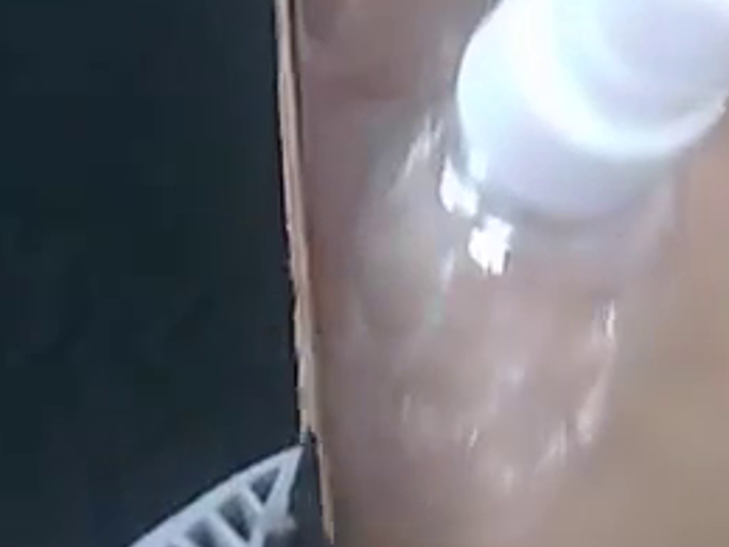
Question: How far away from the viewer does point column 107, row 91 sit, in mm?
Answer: 327 mm

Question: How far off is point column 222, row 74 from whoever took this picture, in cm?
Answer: 32.7 cm

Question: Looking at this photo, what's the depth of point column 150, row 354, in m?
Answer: 0.278 m

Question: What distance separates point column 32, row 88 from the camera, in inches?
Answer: 13.0 in

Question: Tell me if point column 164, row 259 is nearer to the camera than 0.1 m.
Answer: Nope

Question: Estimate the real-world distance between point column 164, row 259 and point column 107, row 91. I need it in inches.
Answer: 2.3 in

